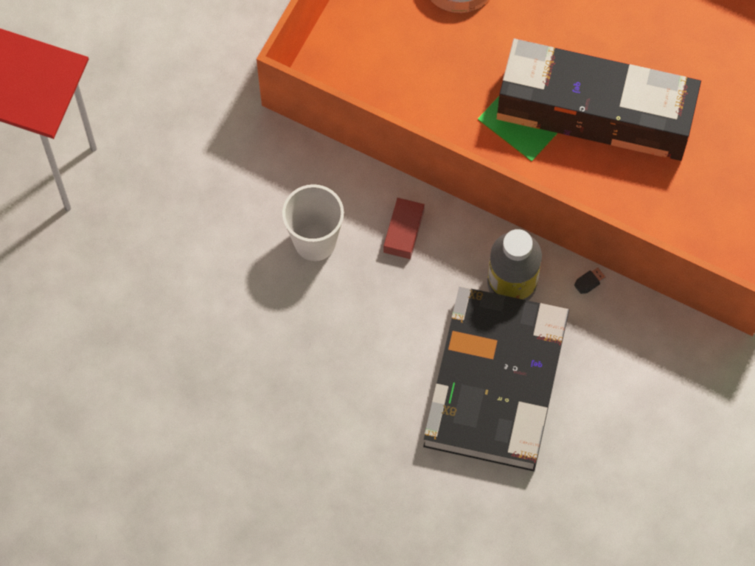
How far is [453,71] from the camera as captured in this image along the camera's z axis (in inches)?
103.68

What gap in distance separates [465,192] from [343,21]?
0.848ft

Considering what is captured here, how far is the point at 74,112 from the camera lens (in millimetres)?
2621

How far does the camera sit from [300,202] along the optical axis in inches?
99.13

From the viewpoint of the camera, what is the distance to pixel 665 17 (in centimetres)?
265.6

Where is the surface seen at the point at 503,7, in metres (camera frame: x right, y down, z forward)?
(0.144, -0.313, 2.661)

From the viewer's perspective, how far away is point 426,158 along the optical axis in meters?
2.525

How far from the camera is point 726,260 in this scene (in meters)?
2.553

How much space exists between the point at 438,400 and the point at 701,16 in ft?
1.820

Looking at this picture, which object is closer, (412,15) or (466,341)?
(466,341)

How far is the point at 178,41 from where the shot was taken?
2651mm

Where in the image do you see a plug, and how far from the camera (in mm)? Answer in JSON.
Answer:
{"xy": [589, 281], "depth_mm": 2538}

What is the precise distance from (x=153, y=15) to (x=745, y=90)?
0.673m

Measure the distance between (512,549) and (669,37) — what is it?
24.44 inches

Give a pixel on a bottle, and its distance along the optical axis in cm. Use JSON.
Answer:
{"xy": [515, 265], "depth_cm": 245.1}

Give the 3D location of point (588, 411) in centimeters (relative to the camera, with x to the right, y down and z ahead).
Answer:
(22.4, 13.7, 249.7)

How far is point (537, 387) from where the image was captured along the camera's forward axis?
2.476 meters
